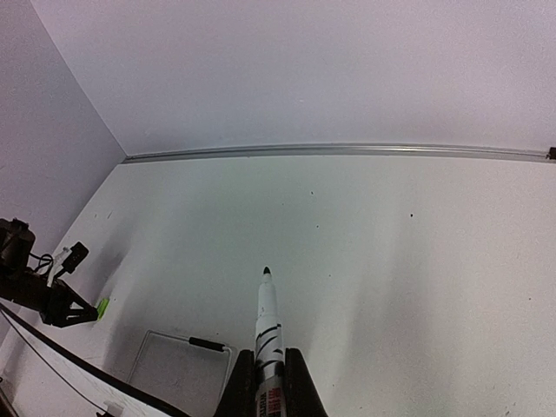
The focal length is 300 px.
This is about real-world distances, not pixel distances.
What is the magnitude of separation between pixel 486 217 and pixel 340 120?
0.321 metres

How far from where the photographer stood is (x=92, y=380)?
0.168 meters

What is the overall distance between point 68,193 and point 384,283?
798 mm

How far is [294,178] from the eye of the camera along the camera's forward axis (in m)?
0.542

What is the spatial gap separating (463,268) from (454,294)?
0.138 ft

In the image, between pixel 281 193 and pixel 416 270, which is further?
pixel 281 193

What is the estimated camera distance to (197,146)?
73.9cm

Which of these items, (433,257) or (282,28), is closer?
(433,257)

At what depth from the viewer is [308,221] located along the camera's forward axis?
1.531 feet

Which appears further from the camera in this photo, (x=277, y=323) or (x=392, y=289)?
(x=392, y=289)

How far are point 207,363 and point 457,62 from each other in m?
0.584

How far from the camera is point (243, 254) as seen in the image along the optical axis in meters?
0.460

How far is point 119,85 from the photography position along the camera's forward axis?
2.147 feet

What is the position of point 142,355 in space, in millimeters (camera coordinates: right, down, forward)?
(-195, 220, 386)

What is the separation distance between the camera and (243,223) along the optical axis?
1.658 ft

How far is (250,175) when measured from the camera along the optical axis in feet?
1.927

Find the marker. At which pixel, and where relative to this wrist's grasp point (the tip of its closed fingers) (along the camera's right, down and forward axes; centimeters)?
[268,326], offset (-0.4, -0.7, 1.3)

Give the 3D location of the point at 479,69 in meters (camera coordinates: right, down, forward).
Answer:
(0.338, -0.227, 0.367)
